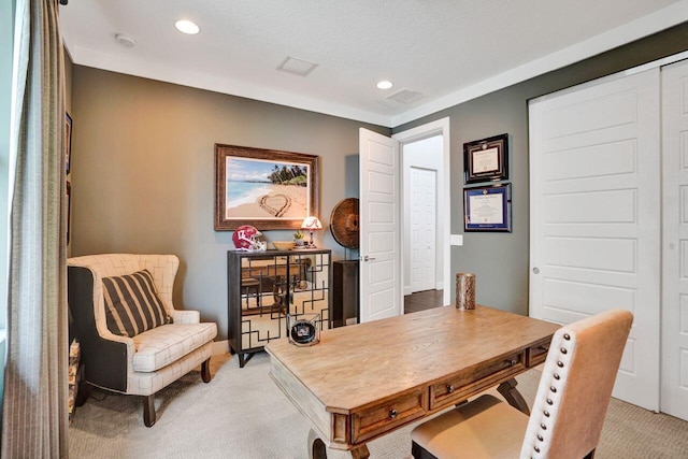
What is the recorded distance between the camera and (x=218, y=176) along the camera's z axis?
3.18 m

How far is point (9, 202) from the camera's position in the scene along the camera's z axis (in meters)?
1.34

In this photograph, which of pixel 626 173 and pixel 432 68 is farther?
pixel 432 68

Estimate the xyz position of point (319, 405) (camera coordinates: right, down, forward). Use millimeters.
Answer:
(-75, 545, 1020)

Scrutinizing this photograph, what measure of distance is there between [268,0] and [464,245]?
2.71 metres

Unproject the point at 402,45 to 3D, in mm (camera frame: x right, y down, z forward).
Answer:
(457, -1435, 2574)

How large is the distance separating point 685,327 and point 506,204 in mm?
1430

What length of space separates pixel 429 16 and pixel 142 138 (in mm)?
2525

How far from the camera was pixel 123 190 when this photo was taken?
2.83 m

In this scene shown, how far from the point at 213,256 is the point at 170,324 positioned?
759 millimetres

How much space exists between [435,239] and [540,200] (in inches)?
151

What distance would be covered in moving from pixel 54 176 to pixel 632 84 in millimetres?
3512

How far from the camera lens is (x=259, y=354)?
3215 mm

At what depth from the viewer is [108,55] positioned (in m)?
2.72

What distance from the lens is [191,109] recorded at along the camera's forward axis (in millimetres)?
3092

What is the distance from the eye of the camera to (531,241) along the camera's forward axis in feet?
9.41

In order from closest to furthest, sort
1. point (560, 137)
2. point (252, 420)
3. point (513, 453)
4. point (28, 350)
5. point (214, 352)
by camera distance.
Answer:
1. point (513, 453)
2. point (28, 350)
3. point (252, 420)
4. point (560, 137)
5. point (214, 352)

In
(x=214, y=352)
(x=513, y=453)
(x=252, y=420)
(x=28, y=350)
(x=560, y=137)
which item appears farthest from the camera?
(x=214, y=352)

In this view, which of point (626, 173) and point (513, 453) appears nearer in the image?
point (513, 453)

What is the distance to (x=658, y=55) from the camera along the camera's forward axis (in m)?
2.17

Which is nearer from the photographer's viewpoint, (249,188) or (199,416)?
(199,416)

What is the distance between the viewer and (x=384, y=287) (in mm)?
3908

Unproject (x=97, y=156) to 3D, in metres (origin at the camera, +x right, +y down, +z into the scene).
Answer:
(-2.04, -0.61, 2.73)
